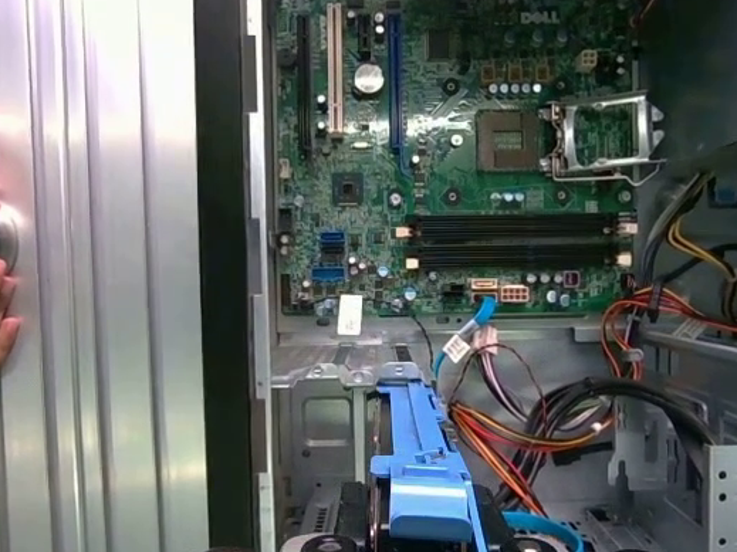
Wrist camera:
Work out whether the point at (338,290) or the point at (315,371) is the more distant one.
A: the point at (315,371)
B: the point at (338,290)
B
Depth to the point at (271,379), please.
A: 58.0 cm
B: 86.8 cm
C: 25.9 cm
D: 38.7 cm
C
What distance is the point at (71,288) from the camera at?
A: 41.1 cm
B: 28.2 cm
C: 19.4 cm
A
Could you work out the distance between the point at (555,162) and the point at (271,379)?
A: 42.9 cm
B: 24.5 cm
B
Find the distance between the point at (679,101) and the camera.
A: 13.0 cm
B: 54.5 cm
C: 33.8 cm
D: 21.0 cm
C
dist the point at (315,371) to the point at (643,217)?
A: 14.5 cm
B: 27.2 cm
B
